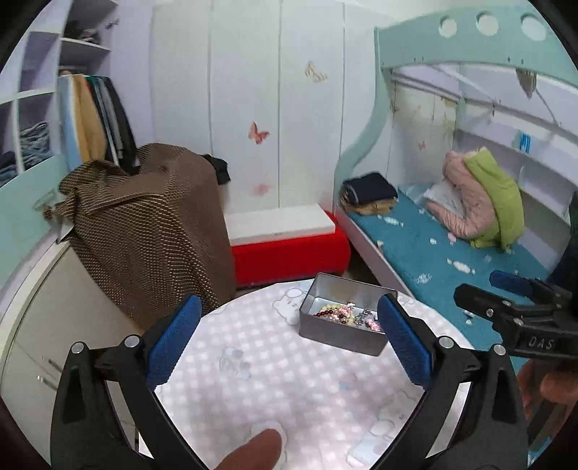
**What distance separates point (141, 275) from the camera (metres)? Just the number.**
0.63

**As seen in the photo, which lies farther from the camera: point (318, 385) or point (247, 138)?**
point (247, 138)

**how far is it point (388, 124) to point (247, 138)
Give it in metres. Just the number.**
0.95

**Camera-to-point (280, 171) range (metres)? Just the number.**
1.35

